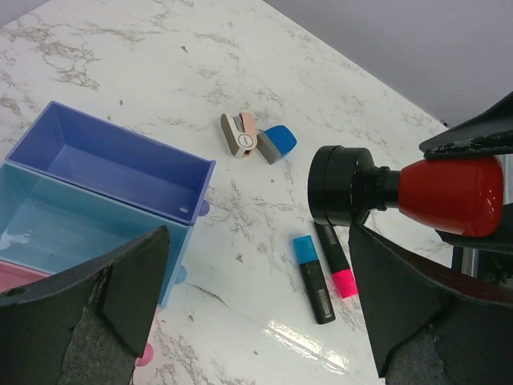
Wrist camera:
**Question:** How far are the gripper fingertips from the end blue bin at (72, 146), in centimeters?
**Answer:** 30.3

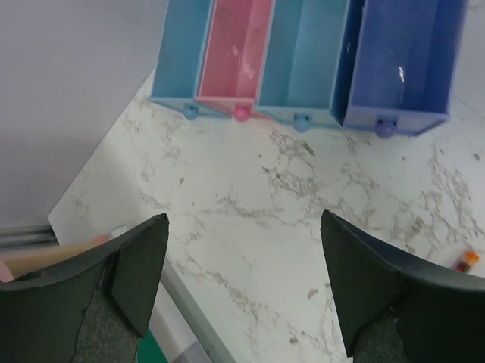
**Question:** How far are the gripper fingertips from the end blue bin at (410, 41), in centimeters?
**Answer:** 27.4

